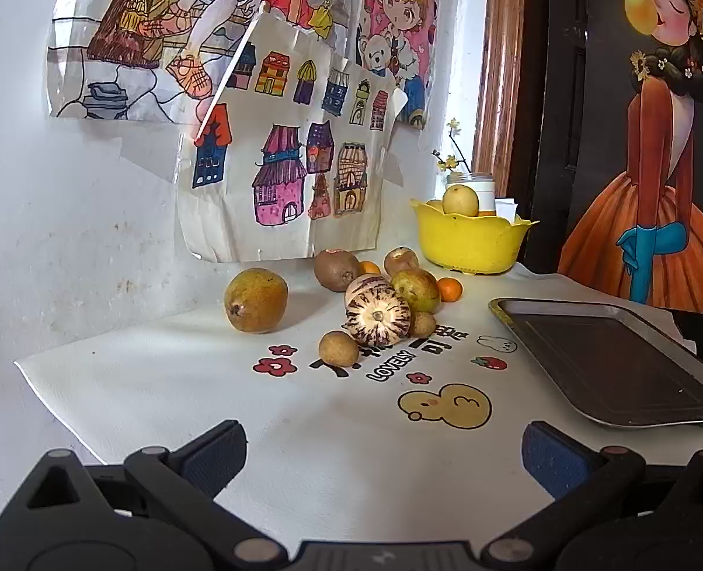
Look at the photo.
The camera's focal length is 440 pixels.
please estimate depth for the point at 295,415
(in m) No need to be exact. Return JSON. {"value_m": 0.25}
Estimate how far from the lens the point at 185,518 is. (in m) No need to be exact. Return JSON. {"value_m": 0.06}
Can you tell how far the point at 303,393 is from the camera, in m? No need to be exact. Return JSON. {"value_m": 0.27}
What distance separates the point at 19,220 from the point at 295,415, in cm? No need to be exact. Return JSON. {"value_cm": 24}
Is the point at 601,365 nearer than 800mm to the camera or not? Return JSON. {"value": true}
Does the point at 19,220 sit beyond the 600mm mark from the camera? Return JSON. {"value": false}
